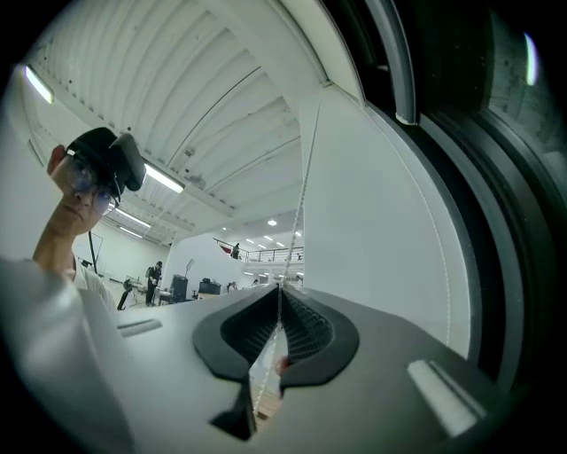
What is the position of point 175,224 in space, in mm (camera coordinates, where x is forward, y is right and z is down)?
(2843, -2698, 34)

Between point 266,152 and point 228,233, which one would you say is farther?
point 228,233

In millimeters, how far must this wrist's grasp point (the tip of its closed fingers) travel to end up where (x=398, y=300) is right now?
146

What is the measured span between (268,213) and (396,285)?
1.870 meters

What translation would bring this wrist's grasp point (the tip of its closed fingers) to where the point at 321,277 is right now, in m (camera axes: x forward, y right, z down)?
(0.080, 0.062, 0.026)

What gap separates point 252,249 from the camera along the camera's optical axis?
14.217ft

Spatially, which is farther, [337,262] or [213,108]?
[213,108]

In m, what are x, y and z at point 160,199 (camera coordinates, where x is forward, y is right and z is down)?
(2.162, -2.511, -0.498)

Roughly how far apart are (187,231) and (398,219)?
4.109 m

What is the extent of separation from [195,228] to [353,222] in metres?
3.703

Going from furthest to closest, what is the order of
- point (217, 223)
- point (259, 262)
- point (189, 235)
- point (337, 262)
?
point (259, 262), point (189, 235), point (217, 223), point (337, 262)

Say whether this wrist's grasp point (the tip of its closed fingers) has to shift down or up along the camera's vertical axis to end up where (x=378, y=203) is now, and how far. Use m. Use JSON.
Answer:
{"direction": "up", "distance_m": 0.083}

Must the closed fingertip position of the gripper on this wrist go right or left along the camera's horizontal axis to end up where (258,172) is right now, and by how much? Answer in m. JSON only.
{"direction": "left", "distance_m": 0.308}

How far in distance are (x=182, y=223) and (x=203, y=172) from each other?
2.143 meters

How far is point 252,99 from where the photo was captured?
33.50 inches

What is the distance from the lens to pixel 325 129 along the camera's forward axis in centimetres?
32.1

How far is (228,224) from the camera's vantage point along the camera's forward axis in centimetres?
245.1

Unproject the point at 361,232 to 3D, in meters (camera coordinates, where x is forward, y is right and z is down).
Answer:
(0.176, 0.112, 0.013)

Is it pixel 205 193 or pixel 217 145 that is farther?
pixel 205 193

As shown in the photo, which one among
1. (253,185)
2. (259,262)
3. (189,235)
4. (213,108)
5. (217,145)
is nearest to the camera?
(213,108)

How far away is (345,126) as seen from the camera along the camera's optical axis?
0.279 meters

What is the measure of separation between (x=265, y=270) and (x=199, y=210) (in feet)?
9.019

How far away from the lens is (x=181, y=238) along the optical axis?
3331 mm

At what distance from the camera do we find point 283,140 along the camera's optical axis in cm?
120.4

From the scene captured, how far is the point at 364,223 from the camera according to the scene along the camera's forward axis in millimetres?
178

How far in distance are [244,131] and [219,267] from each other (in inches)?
161.59

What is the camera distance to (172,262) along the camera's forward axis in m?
3.224
